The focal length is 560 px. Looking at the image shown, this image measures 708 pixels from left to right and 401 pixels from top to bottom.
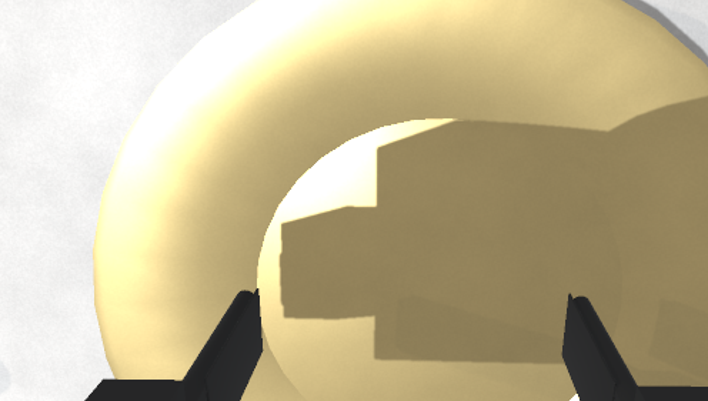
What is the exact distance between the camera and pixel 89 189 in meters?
0.188

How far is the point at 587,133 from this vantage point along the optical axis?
6.01 inches

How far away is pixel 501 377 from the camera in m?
0.186

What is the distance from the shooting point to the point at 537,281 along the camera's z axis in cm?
17.3

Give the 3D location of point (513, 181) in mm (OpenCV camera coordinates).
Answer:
(49, -5, 164)

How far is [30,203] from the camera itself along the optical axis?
19.2cm

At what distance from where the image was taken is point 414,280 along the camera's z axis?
0.179 meters

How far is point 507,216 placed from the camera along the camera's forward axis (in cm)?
16.8

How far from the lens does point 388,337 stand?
186 millimetres

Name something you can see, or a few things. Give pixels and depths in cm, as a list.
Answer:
- plate (437,236): 17.3 cm

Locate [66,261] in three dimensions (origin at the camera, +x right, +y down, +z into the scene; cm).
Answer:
(-9.0, 2.0, 19.7)

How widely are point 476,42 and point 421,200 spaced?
0.166ft
